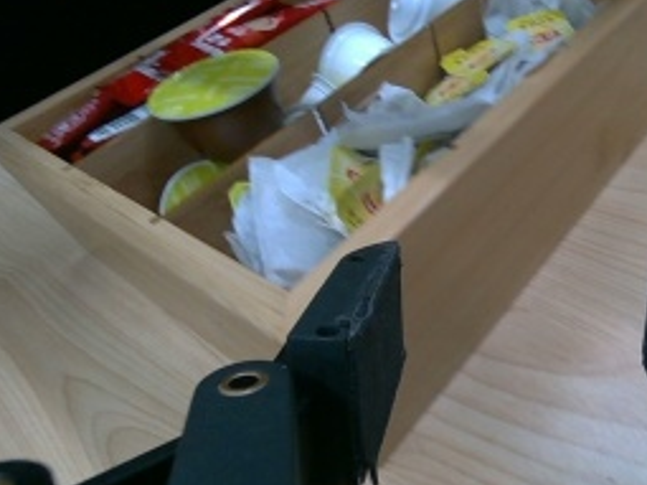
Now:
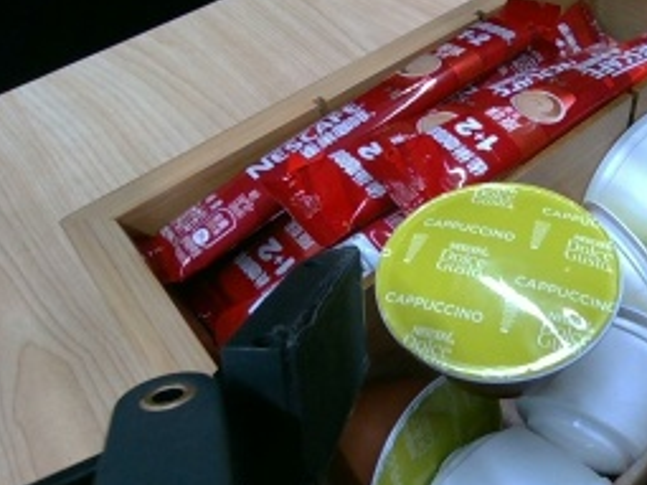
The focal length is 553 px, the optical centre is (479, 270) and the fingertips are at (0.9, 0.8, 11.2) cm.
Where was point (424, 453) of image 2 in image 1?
[195, 188]
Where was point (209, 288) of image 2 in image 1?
[74, 150]
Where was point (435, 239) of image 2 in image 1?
[181, 78]
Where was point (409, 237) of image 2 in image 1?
[168, 81]
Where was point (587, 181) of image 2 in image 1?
[314, 69]
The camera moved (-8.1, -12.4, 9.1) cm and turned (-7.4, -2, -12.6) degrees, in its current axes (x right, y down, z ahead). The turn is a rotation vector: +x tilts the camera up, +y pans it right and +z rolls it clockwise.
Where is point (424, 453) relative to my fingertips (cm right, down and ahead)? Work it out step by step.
In image 1: (195, 188)
Lens distortion: small
Corrected for the turn = (195, 188) rotated by (7.4, 2, 12.6) degrees = (242, 56)
Parallax in y = 56 - 453 = -397 px
Pixels from centre = 56 - 270 = -214 px
Depth = (focal length * move down - pixels from centre * move ahead) / parallax = (553 * (-12.4) - (-214) * 9.1) / (-397) = (-6857.2 - (-1947.4)) / (-397) = -4909.8 / (-397) = 12.4 cm
Right of the camera = (x - centre x) * depth / focal length = (424 - 479) * 12.4 / 553 = -1.2 cm
Down from the camera = (y - centre y) * depth / focal length = (453 - 270) * 12.4 / 553 = 4.1 cm
From the fingertips = (right, down, depth) - fingertips = (-1.2, 4.1, 12.4) - (0.9, 0.8, 11.2) = (-2.1, 3.3, 1.2) cm
Between the fingers? no
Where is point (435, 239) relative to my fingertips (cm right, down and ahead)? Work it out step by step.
In image 1: (181, 78)
Lens distortion: small
Corrected for the turn = (181, 78) rotated by (7.4, 2, 12.6) degrees = (246, -64)
Parallax in y = -64 - 239 = -303 px
Pixels from centre = -64 - 270 = -334 px
Depth = (focal length * move down - pixels from centre * move ahead) / parallax = (553 * (-12.4) - (-334) * 9.1) / (-303) = (-6857.2 - (-3039.4)) / (-303) = -3817.8 / (-303) = 12.6 cm
Right of the camera = (x - centre x) * depth / focal length = (435 - 479) * 12.6 / 553 = -1.0 cm
Down from the camera = (y - centre y) * depth / focal length = (239 - 270) * 12.6 / 553 = -0.7 cm
From the fingertips = (right, down, depth) - fingertips = (-1.0, -0.7, 12.6) - (0.9, 0.8, 11.2) = (-1.9, -1.5, 1.4) cm
Between the fingers? no
